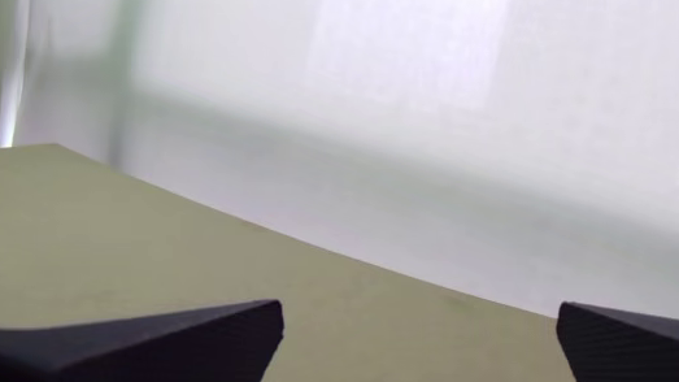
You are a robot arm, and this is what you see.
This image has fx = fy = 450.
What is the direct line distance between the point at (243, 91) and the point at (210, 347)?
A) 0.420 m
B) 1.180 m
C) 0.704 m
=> C
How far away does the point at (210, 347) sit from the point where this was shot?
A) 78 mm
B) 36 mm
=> A
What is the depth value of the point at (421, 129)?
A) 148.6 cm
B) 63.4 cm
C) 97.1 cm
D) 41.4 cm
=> B
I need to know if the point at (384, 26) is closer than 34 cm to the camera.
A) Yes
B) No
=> B
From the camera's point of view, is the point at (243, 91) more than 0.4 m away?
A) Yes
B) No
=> A
